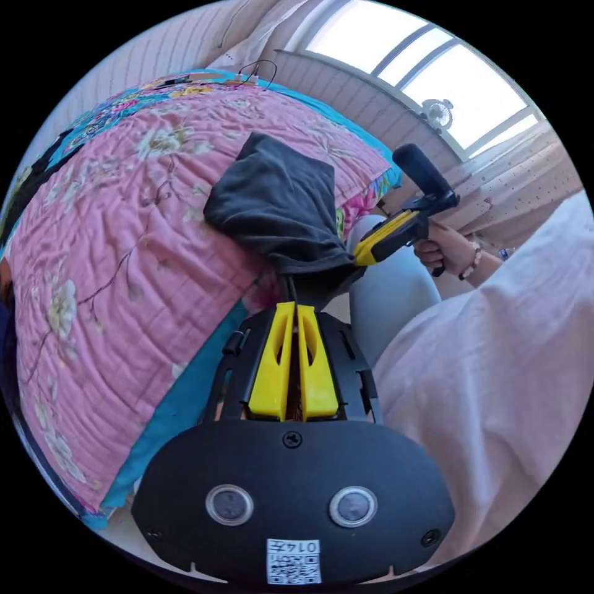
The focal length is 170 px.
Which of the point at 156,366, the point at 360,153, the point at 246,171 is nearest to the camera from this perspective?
the point at 156,366

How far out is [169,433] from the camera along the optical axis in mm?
210

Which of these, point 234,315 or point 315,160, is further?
point 315,160

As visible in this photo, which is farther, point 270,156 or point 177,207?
point 270,156

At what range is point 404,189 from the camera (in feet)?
4.800

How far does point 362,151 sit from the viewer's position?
0.639 meters

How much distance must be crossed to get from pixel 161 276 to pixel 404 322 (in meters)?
0.468

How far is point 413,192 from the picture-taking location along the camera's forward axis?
1.439 meters

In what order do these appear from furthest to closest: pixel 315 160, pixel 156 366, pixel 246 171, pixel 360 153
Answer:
1. pixel 360 153
2. pixel 315 160
3. pixel 246 171
4. pixel 156 366

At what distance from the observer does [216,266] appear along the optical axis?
28.2 cm

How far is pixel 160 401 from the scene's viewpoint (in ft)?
0.699

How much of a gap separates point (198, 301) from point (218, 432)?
0.265 metres

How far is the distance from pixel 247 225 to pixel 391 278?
1.098ft

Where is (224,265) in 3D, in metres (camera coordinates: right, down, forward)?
(-0.132, -0.066, 0.288)

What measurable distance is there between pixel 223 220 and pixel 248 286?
0.133 m

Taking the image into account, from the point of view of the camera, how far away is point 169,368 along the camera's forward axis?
23.0 cm

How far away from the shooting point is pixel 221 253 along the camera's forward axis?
287mm

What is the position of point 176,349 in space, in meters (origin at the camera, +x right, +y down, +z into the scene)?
(-0.203, 0.076, 0.240)

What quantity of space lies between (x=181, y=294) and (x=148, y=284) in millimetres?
65

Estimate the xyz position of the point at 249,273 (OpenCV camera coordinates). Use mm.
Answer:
(-91, -54, 308)

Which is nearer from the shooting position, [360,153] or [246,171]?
[246,171]

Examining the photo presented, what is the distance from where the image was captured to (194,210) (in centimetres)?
28.4
